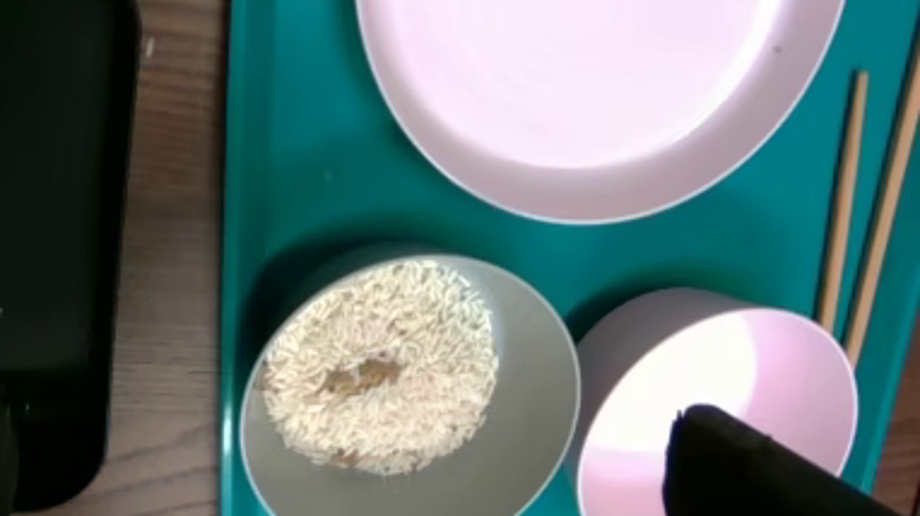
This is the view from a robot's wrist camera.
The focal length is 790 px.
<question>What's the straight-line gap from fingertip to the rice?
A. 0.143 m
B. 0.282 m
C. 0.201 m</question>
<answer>C.</answer>
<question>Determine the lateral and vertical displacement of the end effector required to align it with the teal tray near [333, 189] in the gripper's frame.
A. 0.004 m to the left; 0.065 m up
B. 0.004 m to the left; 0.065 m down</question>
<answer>B.</answer>
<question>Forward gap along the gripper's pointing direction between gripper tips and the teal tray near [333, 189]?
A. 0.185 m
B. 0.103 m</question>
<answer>A.</answer>
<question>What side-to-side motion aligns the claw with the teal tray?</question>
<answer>0.004 m to the left</answer>
